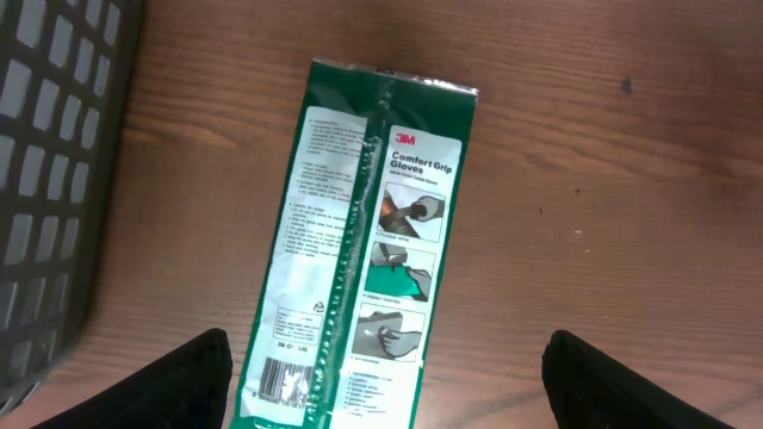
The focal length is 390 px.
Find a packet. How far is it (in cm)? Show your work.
Position in the image: (332, 374)
Edge pixels: (273, 241), (442, 275)
Size in pixels = √((442 − 273)² + (275 − 241)²) = 172 px
Actual size ≈ 13.9 cm
Depth = focal length × actual size / size in pixels = 390 × 13.9 / 172 = 31.5 cm
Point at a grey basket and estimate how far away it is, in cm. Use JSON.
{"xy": [67, 37], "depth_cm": 21.6}
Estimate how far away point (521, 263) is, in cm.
32.9
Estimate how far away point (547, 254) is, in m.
0.332
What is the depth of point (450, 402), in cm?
31.6
